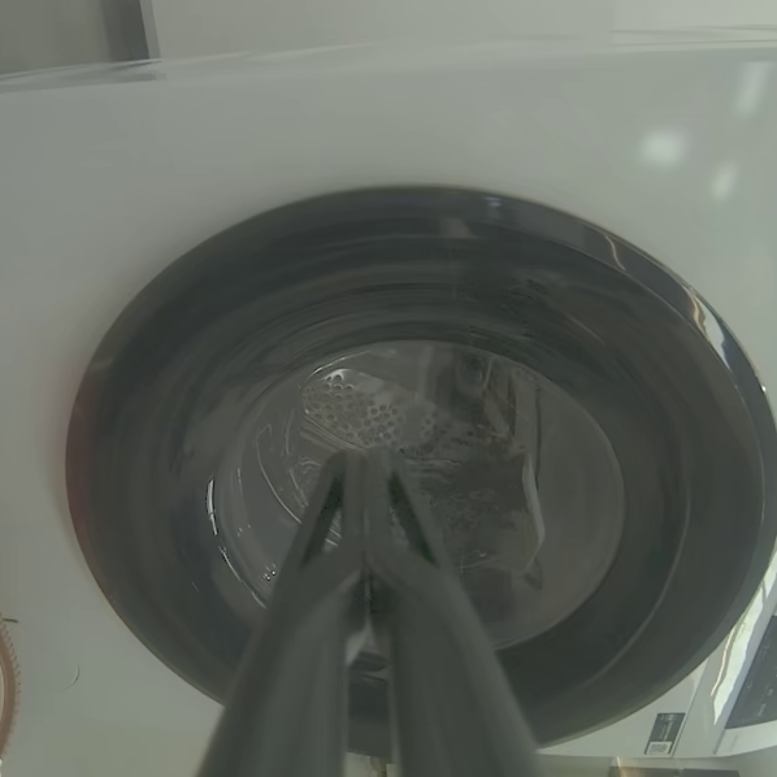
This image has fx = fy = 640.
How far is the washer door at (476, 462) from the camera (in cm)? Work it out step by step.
Actual size ≈ 44.8 cm
Edges: (74, 407), (774, 504)
Size in the image = √((774 − 74)² + (504 − 407)²) = 707 px
Distance = focal length × actual size / size in the image = 640 × 44.8 / 707 = 40.6 cm
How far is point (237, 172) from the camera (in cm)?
36.5
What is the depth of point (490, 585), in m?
0.53
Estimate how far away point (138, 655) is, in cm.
60.4
